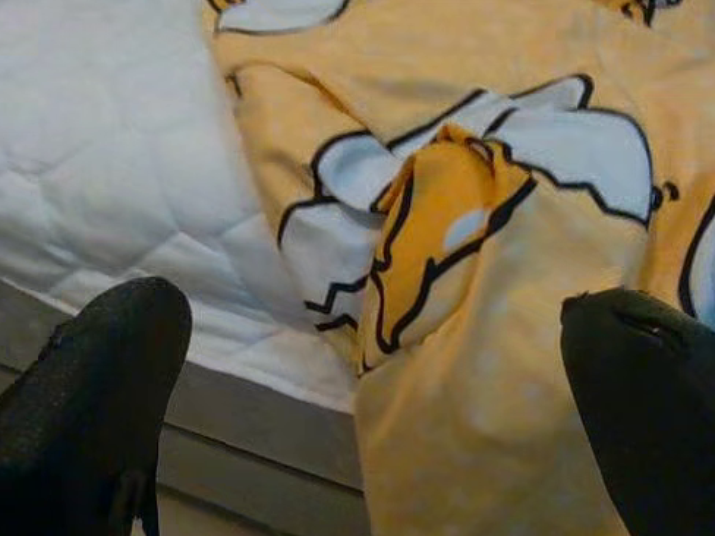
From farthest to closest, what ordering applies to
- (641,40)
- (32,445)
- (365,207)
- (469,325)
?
(641,40)
(365,207)
(469,325)
(32,445)

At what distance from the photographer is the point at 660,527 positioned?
0.076 metres

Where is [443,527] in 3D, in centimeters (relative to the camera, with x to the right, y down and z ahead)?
(4.9, 14.9, 34.3)

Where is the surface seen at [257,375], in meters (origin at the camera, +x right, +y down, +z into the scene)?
(-0.072, 0.078, 0.422)

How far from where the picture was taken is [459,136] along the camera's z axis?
345 mm

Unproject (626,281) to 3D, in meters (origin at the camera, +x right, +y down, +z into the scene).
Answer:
(0.127, 0.007, 0.289)

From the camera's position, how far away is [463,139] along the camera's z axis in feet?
1.114

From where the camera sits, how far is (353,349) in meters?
0.367

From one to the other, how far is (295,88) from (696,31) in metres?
0.303

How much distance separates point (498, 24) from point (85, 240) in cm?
35.9

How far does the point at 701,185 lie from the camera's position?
332 mm

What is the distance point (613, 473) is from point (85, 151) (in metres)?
0.477

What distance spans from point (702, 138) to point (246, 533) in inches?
28.58

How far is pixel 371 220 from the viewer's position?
13.96 inches

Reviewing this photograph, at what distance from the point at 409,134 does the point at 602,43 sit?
16.1 centimetres

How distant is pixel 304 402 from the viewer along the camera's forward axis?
0.453 m

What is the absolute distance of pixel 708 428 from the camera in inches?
2.63

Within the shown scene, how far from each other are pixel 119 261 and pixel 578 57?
0.368 m

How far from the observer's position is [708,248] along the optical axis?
0.946ft

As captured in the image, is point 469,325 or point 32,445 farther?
point 469,325

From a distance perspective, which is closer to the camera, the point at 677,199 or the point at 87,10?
the point at 677,199

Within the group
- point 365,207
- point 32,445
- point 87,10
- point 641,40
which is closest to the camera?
point 32,445

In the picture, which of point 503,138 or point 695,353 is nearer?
point 695,353
